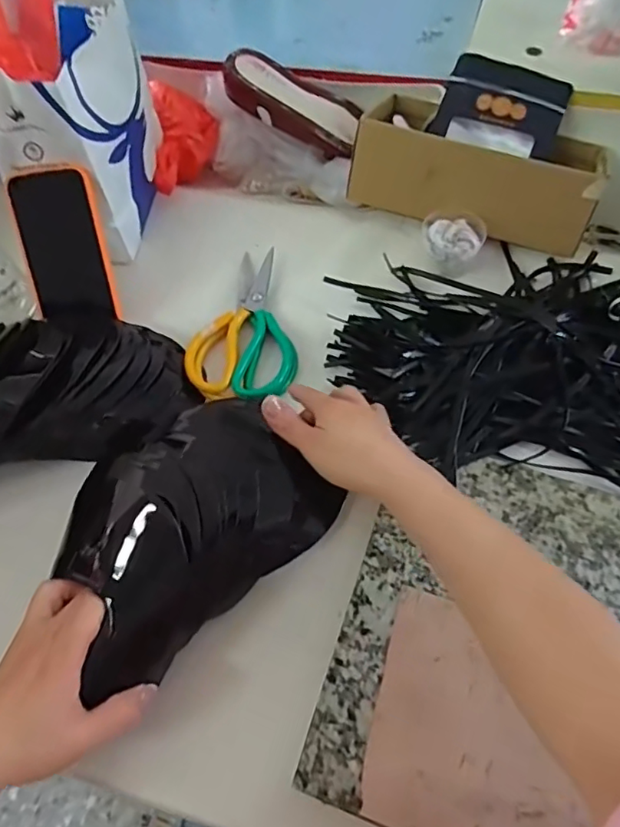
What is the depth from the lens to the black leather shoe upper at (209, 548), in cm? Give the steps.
Opposite edges: (81, 703), (327, 481)
Physical span across the line of sight ≈ 25.5 cm
Apparent span = √((327 - 81)² + (703 - 481)²) = 331 px
Focal length ≈ 570 px
Depth = focal length · physical span / apparent span = 570 · 25.5 / 331 = 43.9 cm
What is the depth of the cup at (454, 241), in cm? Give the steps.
Opposite edges: (423, 233), (487, 233)
Physical span across the line of sight ≈ 6.7 cm
Apparent span = 487 - 423 = 64 px
Depth = focal length · physical span / apparent span = 570 · 6.7 / 64 = 59.7 cm
